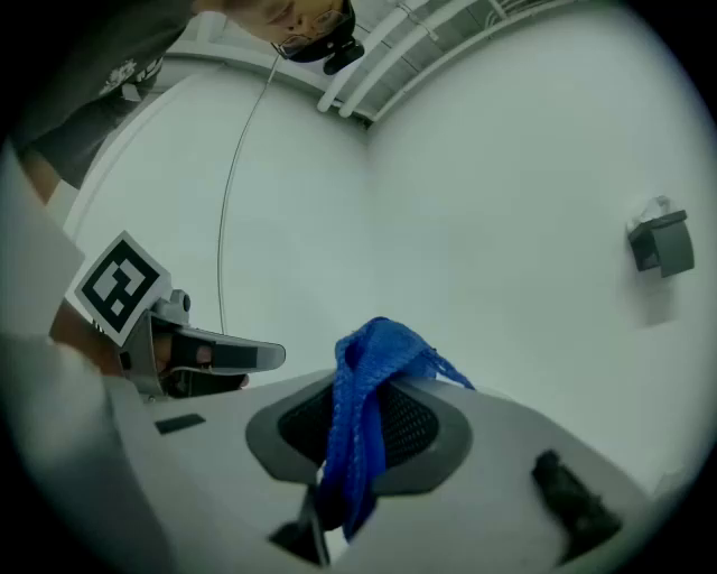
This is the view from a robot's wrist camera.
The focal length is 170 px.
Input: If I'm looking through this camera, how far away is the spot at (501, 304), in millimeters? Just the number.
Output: 438
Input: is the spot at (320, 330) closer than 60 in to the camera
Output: yes
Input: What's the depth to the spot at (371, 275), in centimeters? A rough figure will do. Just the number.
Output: 91
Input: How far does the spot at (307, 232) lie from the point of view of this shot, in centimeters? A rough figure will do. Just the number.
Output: 73
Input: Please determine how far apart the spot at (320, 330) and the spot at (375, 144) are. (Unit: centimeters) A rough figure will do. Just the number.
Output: 126
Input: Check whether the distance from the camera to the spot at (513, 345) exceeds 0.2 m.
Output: yes
